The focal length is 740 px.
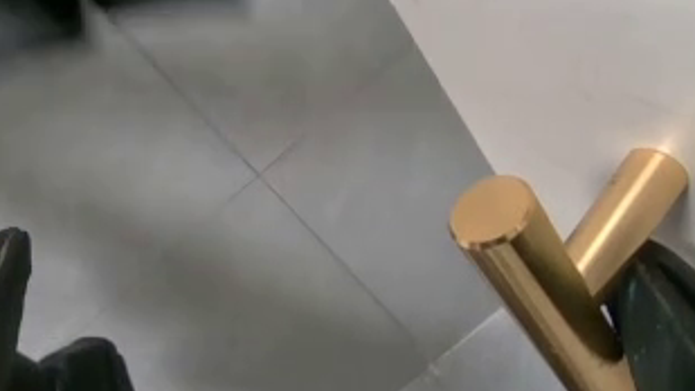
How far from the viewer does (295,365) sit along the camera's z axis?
32.29 inches

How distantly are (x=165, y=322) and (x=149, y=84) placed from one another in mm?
264

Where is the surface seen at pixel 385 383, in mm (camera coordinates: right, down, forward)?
(45, 228, 879)

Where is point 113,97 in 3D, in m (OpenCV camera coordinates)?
(-0.189, -0.079, 0.582)

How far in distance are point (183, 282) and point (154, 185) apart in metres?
0.12

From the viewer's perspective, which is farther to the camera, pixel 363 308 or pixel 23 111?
pixel 363 308

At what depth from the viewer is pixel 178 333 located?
0.74 m

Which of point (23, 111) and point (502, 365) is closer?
point (23, 111)

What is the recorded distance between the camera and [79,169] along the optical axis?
0.61 meters

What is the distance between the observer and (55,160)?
60.1 centimetres

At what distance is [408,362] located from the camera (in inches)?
34.21

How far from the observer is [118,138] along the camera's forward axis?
1.984 feet

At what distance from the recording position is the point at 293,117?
0.64 metres

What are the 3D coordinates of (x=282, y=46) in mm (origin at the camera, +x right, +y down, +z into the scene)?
(-55, -120, 607)

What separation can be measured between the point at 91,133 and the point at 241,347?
0.990 feet

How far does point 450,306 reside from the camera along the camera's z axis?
0.84 meters

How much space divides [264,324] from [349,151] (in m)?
0.22

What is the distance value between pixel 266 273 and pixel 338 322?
117 mm

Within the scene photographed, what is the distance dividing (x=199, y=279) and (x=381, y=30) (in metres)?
0.29

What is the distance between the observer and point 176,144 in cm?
62.5
